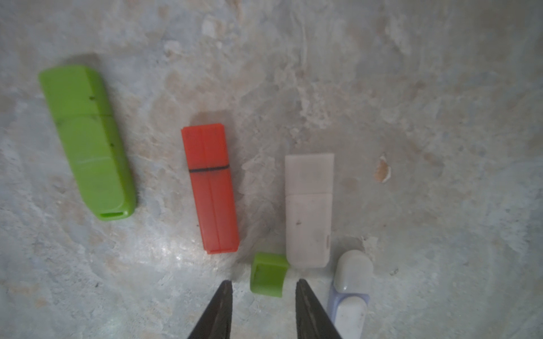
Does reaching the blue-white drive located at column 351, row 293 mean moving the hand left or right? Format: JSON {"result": "right"}
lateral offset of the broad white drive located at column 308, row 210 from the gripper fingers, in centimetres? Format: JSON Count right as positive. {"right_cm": 2.0}
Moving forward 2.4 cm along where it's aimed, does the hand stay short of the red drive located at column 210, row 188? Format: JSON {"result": false}
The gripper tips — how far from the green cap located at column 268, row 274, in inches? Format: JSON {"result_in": 0.3}
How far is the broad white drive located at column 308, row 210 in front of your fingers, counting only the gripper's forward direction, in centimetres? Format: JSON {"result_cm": 1.0}
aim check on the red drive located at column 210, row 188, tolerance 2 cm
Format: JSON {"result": false}
